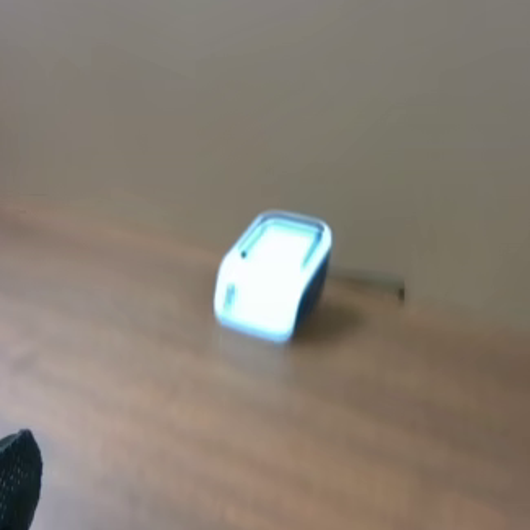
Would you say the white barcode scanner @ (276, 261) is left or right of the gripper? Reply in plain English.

Pretty sure it's left.

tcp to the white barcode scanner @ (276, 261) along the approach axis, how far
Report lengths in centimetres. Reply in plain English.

41.4 cm along the approach axis.

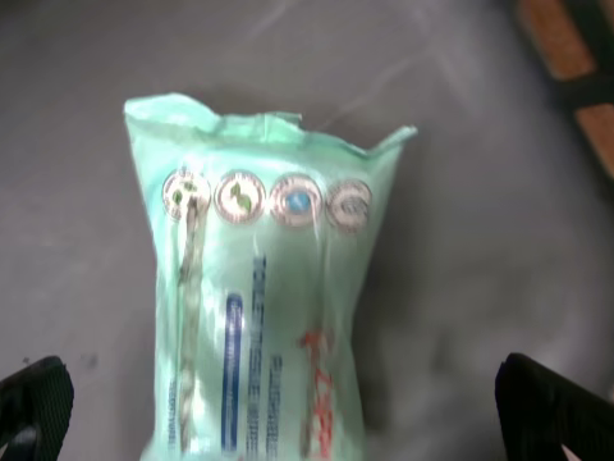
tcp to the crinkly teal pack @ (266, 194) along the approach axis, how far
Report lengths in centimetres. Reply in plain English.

2.4 cm along the approach axis.

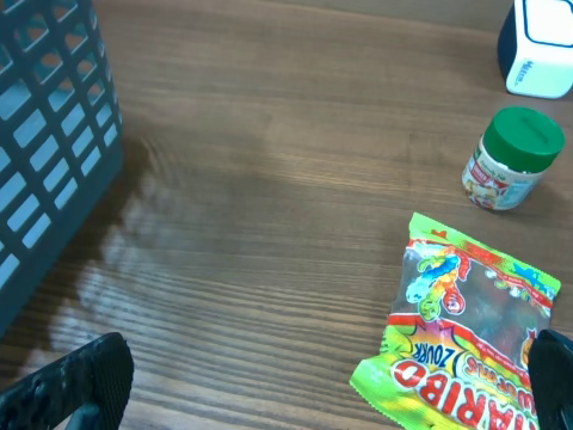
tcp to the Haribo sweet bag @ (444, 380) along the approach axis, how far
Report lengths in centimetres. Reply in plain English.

11.2 cm along the approach axis.

